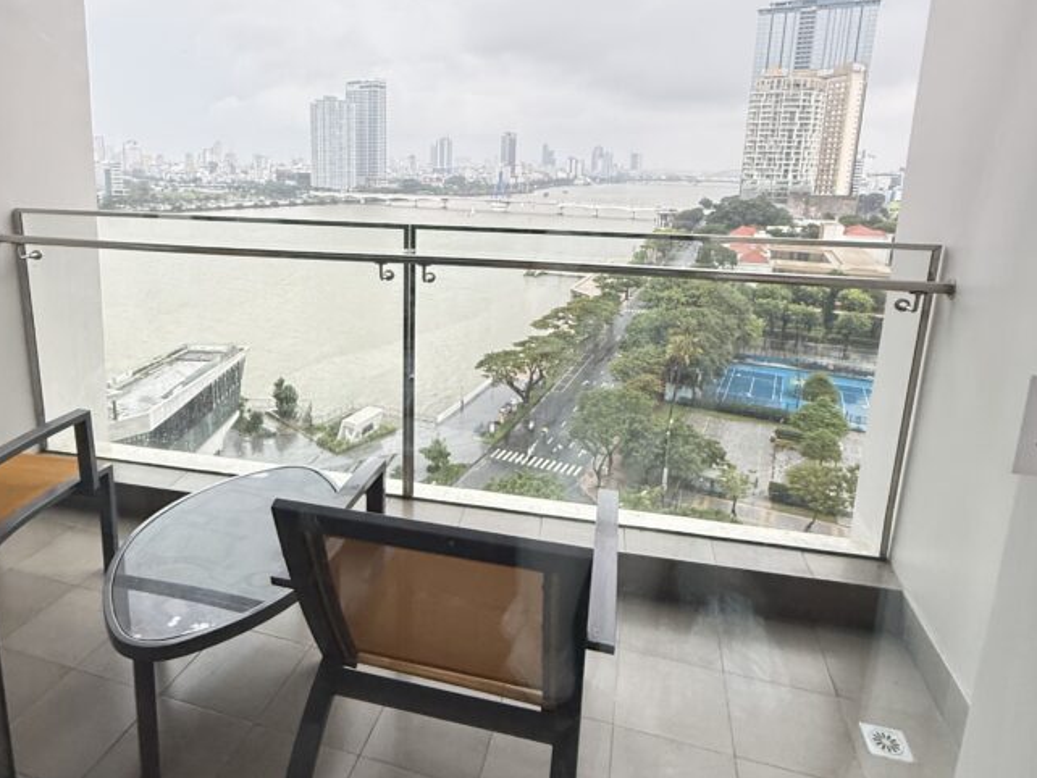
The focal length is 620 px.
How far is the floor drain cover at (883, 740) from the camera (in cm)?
135.2
